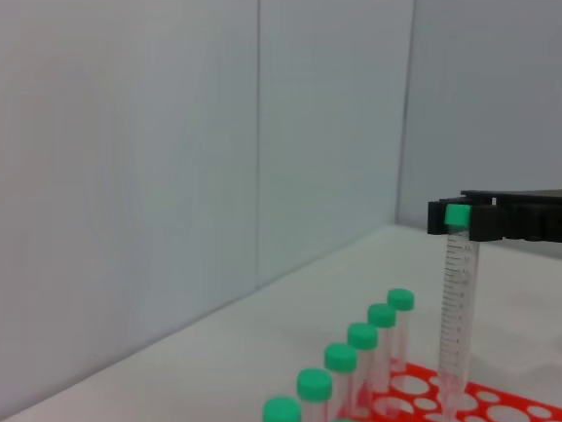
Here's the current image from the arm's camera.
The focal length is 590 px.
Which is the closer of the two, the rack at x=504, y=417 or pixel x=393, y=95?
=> The rack at x=504, y=417 is closer to the camera.
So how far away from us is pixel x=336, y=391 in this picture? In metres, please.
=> 0.390 m from the camera.
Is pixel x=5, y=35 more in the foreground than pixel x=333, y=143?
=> yep
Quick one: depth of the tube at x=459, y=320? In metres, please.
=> I'd say 0.424 m.
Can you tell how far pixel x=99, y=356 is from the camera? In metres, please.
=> The depth is 0.570 m.
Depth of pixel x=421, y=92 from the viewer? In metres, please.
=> Estimated at 0.977 m.
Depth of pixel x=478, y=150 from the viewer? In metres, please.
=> 0.945 m from the camera.
